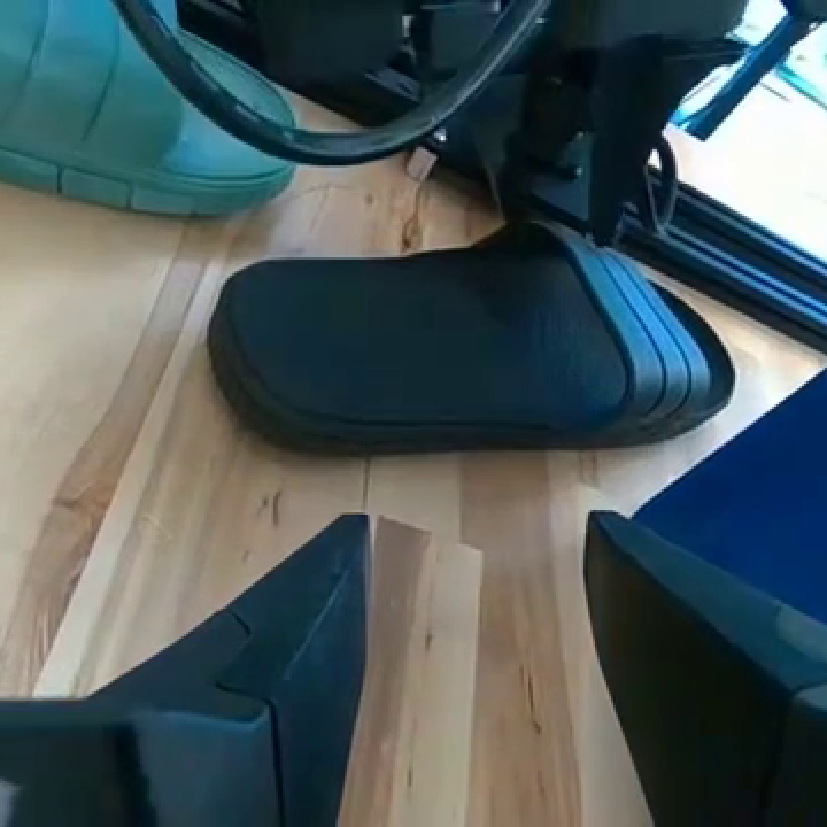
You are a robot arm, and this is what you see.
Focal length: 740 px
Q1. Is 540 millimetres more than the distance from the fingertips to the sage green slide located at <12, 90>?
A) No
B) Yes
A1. B) Yes

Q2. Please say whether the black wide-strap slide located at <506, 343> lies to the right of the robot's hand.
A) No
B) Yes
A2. B) Yes

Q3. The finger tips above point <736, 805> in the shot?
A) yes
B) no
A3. A) yes

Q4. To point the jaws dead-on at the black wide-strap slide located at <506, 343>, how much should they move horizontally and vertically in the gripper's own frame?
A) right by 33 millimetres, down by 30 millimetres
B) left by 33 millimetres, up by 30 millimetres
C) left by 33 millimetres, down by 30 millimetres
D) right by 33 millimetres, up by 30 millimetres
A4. A) right by 33 millimetres, down by 30 millimetres

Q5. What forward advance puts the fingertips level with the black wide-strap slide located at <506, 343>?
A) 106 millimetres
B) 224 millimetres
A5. B) 224 millimetres

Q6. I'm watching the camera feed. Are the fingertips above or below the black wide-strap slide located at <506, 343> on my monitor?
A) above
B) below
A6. B) below

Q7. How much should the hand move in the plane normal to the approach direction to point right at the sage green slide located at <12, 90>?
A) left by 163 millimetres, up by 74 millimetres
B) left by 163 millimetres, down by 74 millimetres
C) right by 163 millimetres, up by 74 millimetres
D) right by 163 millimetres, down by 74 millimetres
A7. A) left by 163 millimetres, up by 74 millimetres

